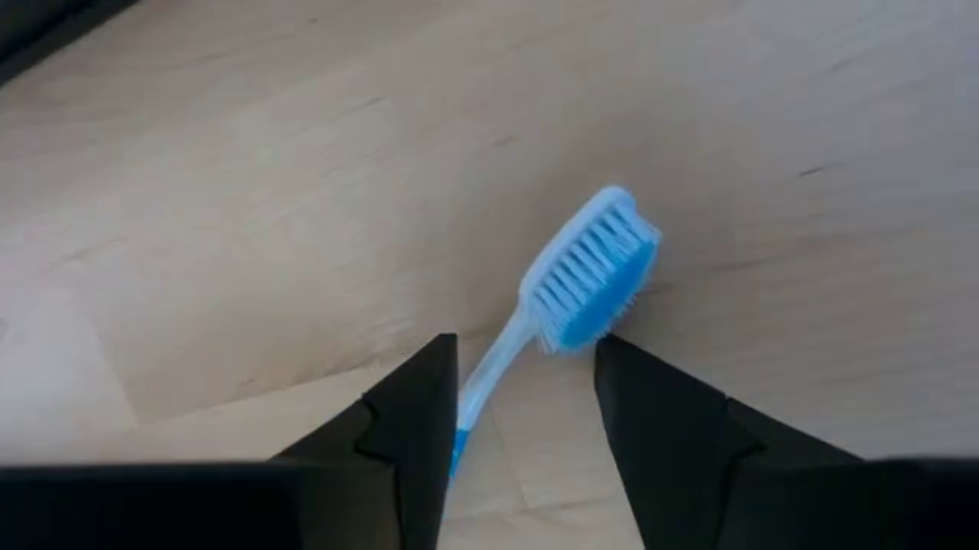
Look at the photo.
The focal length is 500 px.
Viewed through the wrist-mounted camera, the blue brush is displaced vertically from the gripper's boresight by 2.0 cm up.
For the fingers to line up with the blue brush, the hand should shift 0.8 cm to the right.
